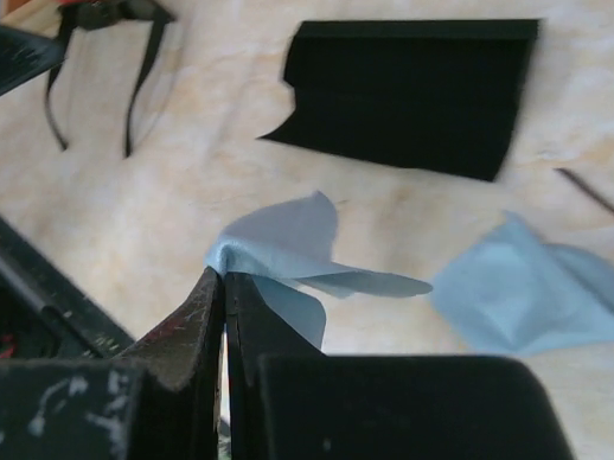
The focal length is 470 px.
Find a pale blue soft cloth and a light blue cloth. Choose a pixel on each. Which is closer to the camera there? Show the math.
Pale blue soft cloth: pixel (273, 254), depth ~ 15.8 cm
Light blue cloth: pixel (518, 294), depth ~ 26.4 cm
Compare the depths: 15.8 < 26.4
Closer to the camera: pale blue soft cloth
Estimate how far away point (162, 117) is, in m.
0.45
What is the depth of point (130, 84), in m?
0.48
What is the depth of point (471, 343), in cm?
27.6
